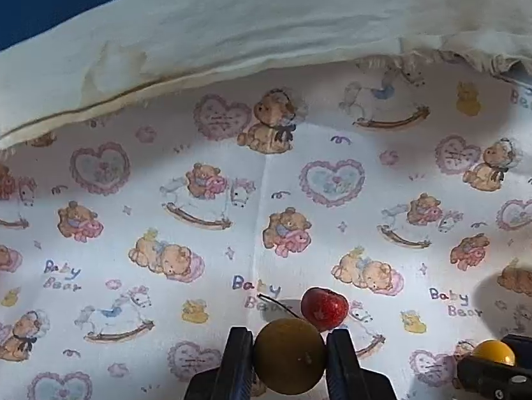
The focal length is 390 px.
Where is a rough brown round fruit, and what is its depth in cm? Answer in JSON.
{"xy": [288, 346], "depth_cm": 11.3}
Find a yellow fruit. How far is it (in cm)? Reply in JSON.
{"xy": [490, 349], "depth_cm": 18.5}
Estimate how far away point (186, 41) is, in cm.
12.5
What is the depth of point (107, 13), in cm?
11.6
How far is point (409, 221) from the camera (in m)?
0.235
